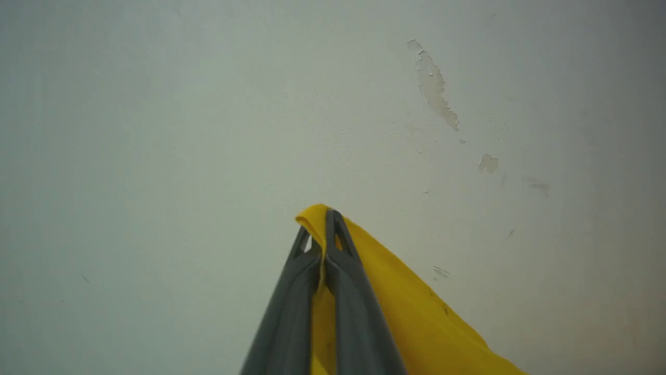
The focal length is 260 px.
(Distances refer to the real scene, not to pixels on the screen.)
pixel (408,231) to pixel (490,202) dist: 7.1 centimeters
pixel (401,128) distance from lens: 21.1 centimeters
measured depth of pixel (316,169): 22.1 centimeters
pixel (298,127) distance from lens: 22.4 centimeters
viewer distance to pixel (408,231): 21.1 centimeters
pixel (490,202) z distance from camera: 20.8 centimeters
